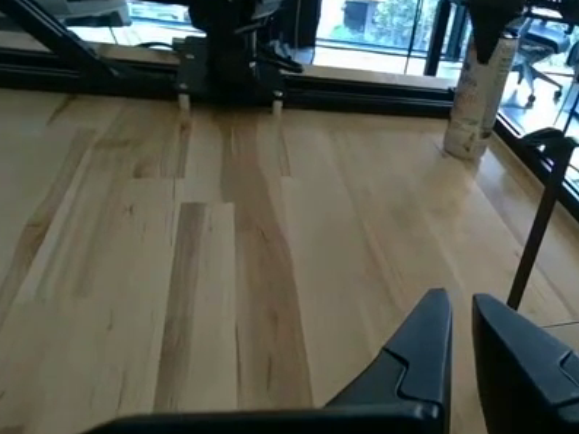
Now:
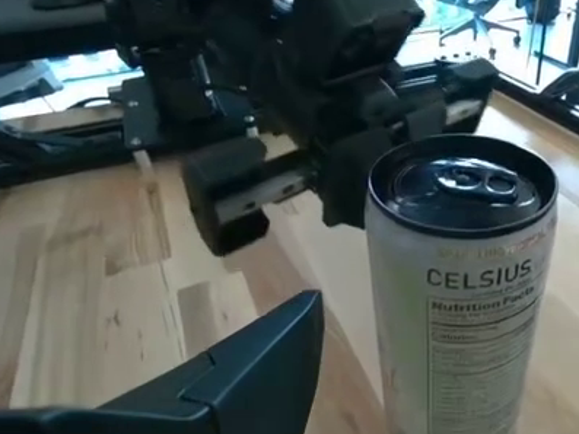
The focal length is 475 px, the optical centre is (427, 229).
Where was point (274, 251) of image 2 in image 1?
[263, 197]
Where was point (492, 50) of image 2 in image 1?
[531, 97]
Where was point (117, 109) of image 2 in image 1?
[175, 57]
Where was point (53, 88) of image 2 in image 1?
[122, 22]
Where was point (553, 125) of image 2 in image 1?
[524, 169]
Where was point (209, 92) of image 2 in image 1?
[252, 63]
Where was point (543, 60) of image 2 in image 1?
[573, 118]
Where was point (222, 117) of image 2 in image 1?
[256, 85]
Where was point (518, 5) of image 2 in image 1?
[569, 63]
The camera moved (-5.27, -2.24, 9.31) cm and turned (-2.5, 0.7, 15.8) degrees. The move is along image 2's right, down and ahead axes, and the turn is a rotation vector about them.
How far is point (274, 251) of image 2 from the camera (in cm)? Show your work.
In image 1: (263, 197)
Lens distortion: small
With the camera's turn undone = (263, 197) rotated by (2.5, -0.7, -15.8) degrees = (251, 223)
Shift in y = 223 - 251 = -28 px
Pixels from centre = 223 - 229 = -6 px
Depth = (focal length * move down - pixels from centre * move ahead) / shift = (475 * (-2.24) - (-6) * 9.31) / (-28) = (-1064 - (-55.86)) / (-28) = -1008.14 / (-28) = 36.0 cm
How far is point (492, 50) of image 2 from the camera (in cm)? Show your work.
In image 1: (531, 97)
Lens distortion: small
With the camera's turn undone = (531, 97) rotated by (2.5, -0.7, -15.8) degrees = (483, 52)
Shift in x = 483 - 492 = -9 px, too small to triangulate
Estimated depth: about 345.8 cm
